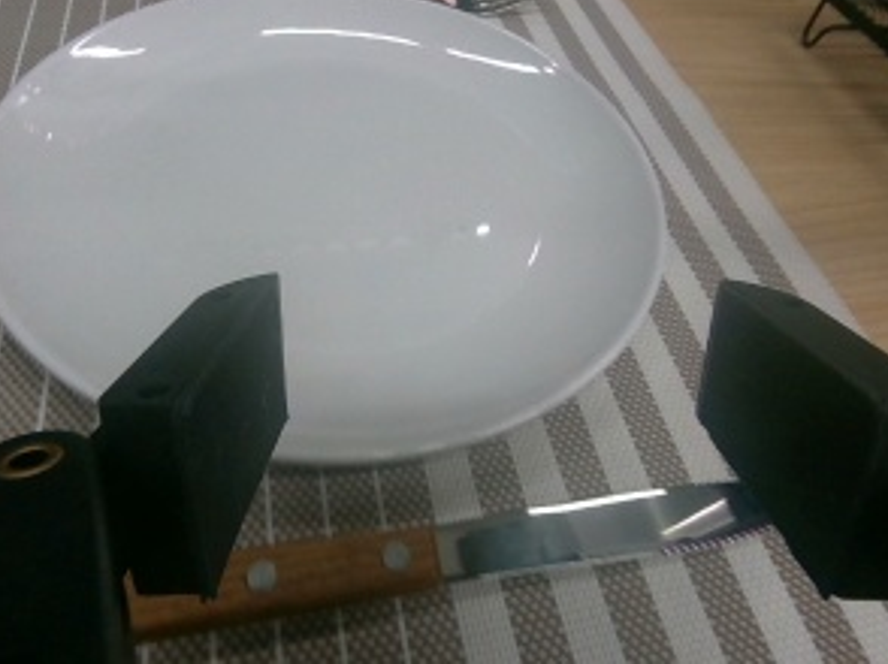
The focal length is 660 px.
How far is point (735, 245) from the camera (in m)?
0.224
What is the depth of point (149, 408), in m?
0.066
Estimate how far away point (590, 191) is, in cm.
21.8
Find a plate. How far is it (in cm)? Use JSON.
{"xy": [321, 134], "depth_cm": 22.8}
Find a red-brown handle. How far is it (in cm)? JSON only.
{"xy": [300, 577], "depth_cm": 13.0}
